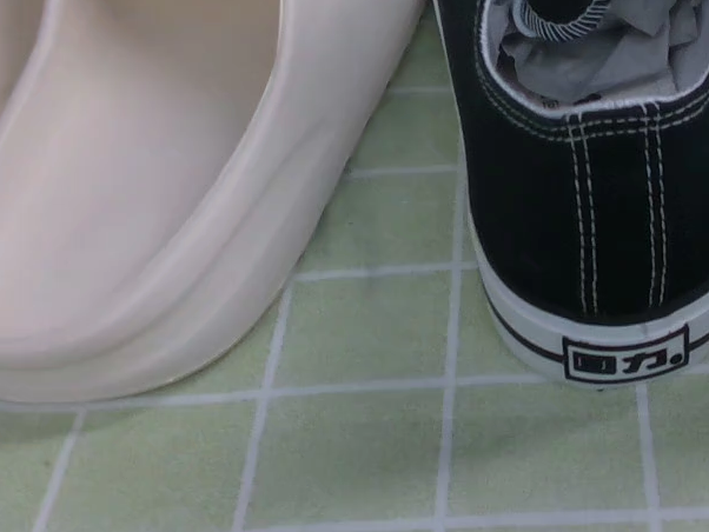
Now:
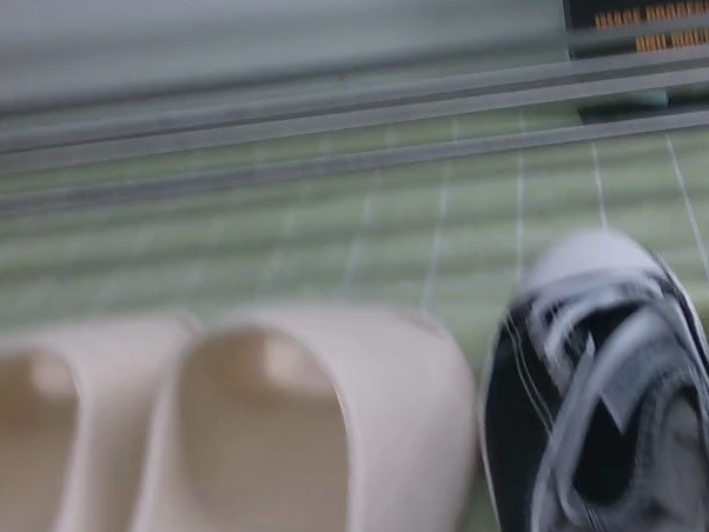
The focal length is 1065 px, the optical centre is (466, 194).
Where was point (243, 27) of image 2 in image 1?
out of view
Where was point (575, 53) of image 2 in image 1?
out of view
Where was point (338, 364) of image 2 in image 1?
out of view
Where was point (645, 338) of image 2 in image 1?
out of view
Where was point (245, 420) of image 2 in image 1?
out of view
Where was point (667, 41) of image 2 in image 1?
out of view
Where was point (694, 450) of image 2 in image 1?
out of view
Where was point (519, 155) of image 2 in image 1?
out of view
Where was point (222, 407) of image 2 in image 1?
out of view
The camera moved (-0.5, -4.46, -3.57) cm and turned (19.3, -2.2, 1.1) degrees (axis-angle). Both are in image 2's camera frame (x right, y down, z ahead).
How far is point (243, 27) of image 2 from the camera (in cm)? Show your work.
Same point in image 1: out of view, so can't triangulate
Depth by eye ~ 81.7 cm
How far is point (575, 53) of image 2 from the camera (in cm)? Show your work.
Same point in image 1: out of view, so can't triangulate
Depth by eye ~ 73.0 cm
